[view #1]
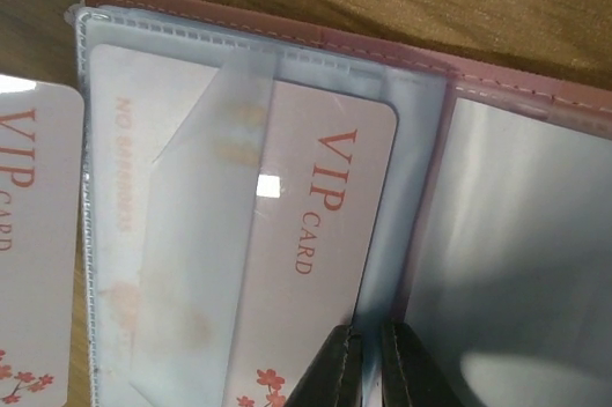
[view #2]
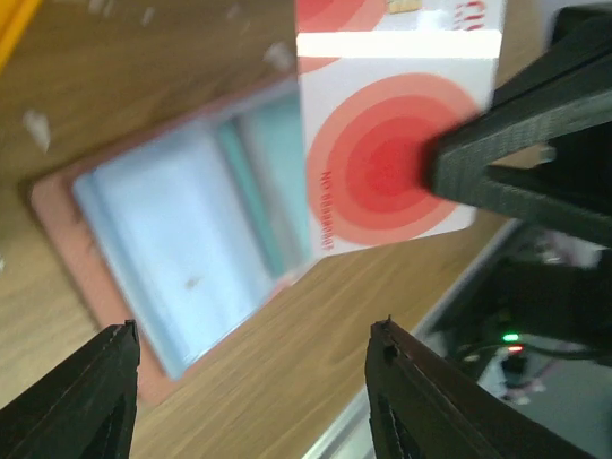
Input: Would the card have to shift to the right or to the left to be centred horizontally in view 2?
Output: Left
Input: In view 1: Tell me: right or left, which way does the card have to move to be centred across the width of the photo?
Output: Right
